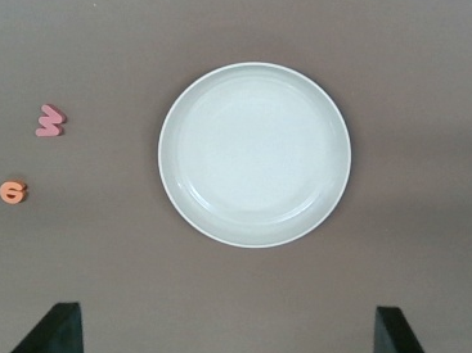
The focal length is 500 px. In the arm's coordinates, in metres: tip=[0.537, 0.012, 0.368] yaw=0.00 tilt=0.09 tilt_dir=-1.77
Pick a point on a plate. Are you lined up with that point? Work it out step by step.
Plate: at (255, 144)
Where the gripper would land: (258, 122)
Offset right in the picture ~ -0.003 m
Offset up in the picture ~ -0.024 m
Picture right, in the arm's axes = (cos(yaw), sin(yaw)) = (cos(0.00), sin(0.00)) = (1.000, 0.000)
Picture up, in the arm's axes = (-sin(yaw), cos(yaw)) = (0.000, 1.000)
Move = offset right * picture right + offset up * picture up = -0.003 * (1.000, 0.000) + (-0.024) * (0.000, 1.000) = (-0.003, -0.024) m
Goal = tip + move = (0.537, 0.012) + (-0.003, -0.024) = (0.534, -0.012) m
Distance to move = sqrt((-0.003)**2 + (-0.024)**2) = 0.024 m
Lined up (within 0.02 m)? 0.024 >= 0.02, so no
